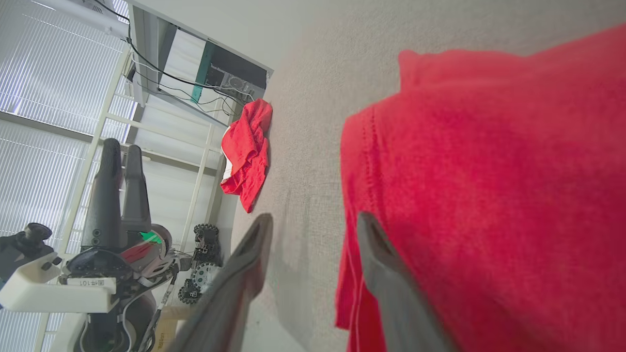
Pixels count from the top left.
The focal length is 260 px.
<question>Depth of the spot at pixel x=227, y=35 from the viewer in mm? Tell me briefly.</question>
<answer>Depth: 889 mm.</answer>
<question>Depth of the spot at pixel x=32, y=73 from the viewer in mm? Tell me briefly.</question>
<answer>Depth: 1753 mm.</answer>
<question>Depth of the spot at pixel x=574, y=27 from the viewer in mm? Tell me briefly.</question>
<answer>Depth: 99 mm.</answer>
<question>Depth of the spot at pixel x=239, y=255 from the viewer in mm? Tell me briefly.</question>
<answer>Depth: 83 mm.</answer>
